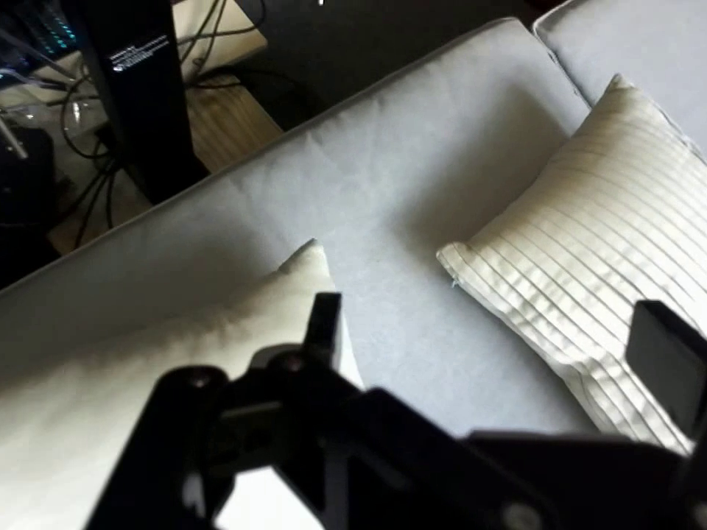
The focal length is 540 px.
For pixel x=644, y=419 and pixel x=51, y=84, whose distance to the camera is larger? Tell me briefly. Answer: pixel x=51, y=84
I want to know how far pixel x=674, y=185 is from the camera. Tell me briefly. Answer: Around 18.2 inches.
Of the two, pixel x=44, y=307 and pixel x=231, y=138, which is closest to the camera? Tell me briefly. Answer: Pixel x=44, y=307 sits closer.
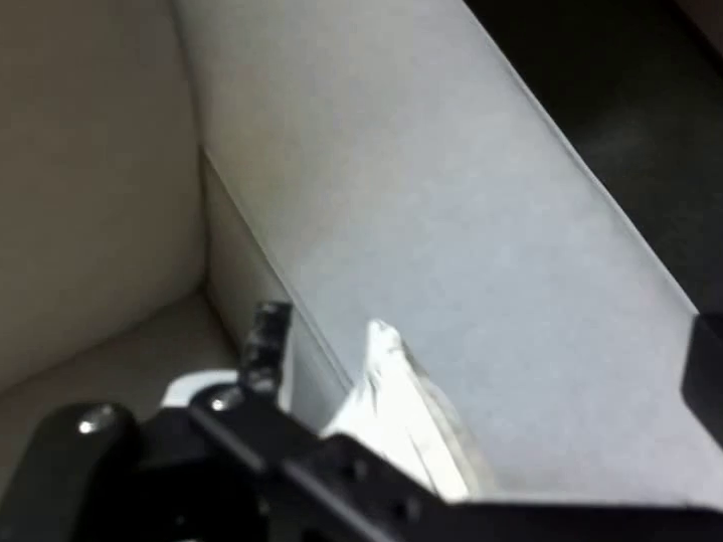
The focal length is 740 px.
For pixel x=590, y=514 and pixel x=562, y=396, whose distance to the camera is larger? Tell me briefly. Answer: pixel x=562, y=396
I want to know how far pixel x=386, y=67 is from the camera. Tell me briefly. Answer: Around 21.3 inches.
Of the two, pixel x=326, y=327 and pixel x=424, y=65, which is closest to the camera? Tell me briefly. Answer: Pixel x=326, y=327 sits closer.
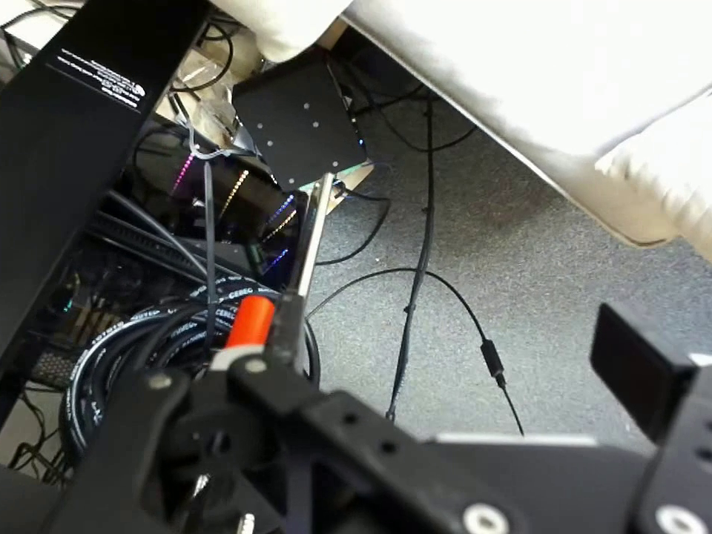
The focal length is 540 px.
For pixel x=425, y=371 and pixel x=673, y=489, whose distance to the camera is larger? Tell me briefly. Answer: pixel x=425, y=371
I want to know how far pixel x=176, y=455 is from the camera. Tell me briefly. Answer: Around 4.1 inches.
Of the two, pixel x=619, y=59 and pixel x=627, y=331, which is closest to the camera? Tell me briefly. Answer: Pixel x=627, y=331 sits closer.
